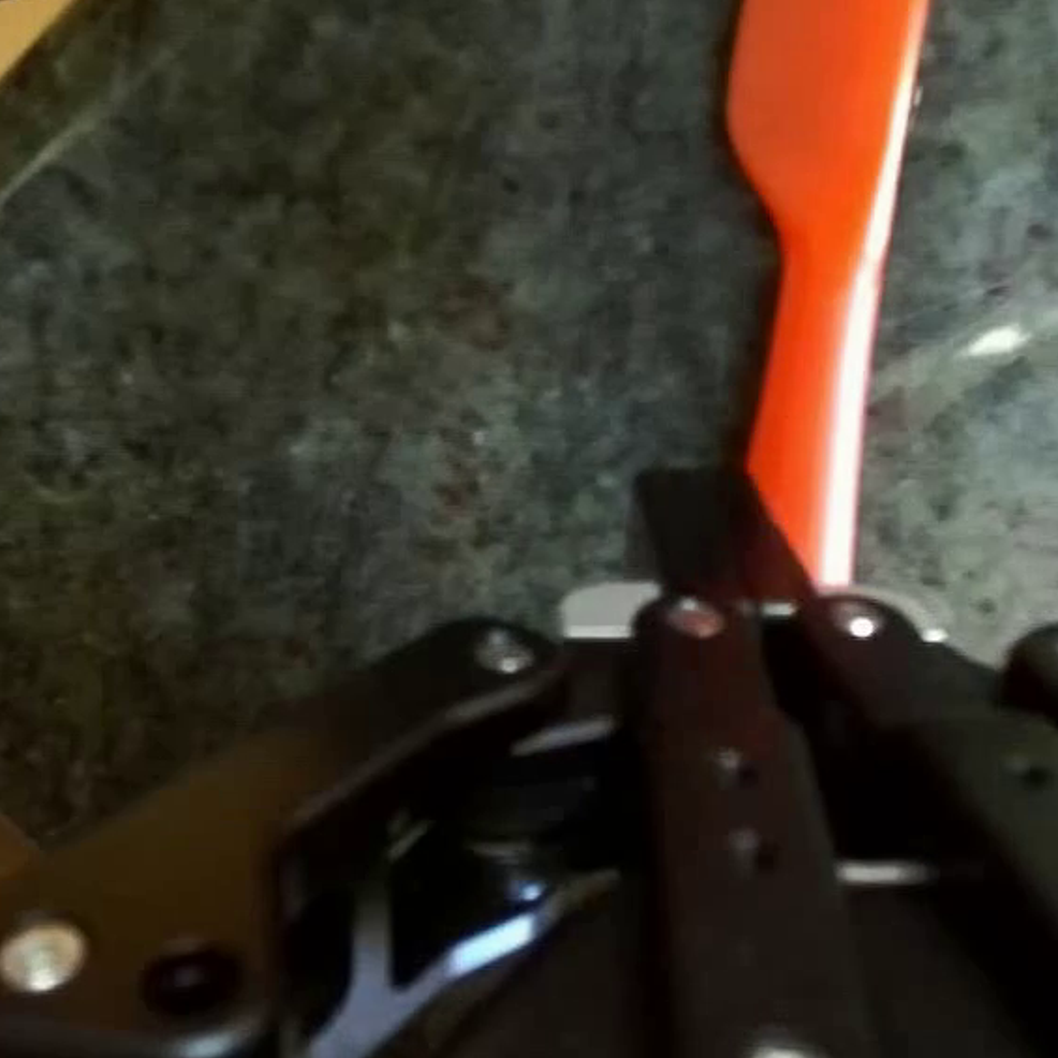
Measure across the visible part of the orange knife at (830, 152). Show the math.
True size: about 2.2 cm
Edges: (728, 136), (902, 164)
Size in the image = sqrt((902 - 728)^2 + (164 - 136)^2) = 176 px
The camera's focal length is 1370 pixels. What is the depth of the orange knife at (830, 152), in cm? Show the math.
Depth = focal length * true size / size in the image = 1370 * 2.2 / 176 = 17.1 cm
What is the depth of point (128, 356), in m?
0.209
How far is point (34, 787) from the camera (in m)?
0.246
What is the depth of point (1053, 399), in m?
0.192
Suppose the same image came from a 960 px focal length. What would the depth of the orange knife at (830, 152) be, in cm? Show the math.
Depth = focal length * true size / size in the image = 960 * 2.2 / 176 = 12.0 cm
